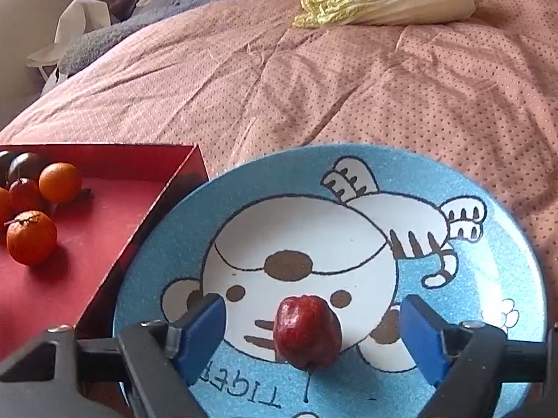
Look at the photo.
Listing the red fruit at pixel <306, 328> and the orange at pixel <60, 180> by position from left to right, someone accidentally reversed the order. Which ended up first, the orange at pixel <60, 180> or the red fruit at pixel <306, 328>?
the red fruit

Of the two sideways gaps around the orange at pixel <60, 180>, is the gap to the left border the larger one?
no

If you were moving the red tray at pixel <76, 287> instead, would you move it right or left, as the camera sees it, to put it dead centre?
right

